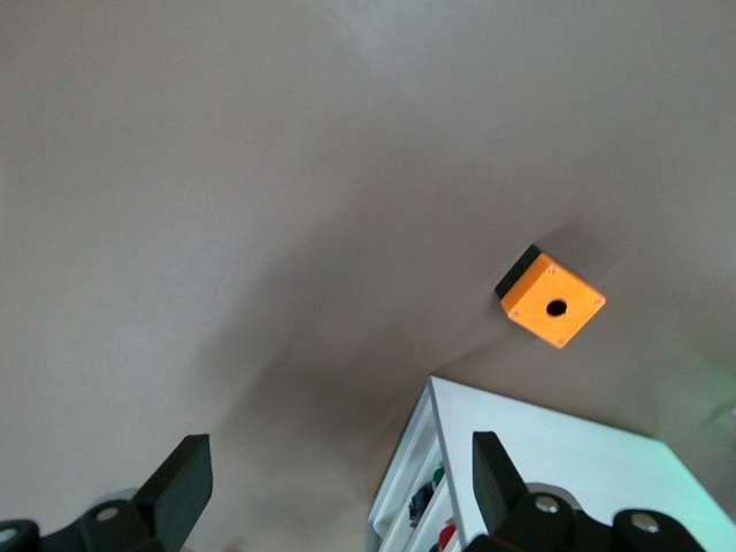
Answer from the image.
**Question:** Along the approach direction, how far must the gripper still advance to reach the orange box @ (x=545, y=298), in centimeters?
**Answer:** Around 29.6 centimeters to go.

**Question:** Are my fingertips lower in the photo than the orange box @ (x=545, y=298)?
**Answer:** Yes.

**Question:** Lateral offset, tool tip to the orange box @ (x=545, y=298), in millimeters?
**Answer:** From here, 195 millimeters right.

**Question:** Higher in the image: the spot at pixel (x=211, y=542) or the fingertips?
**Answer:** In the image, the fingertips appear higher than the spot at pixel (x=211, y=542).

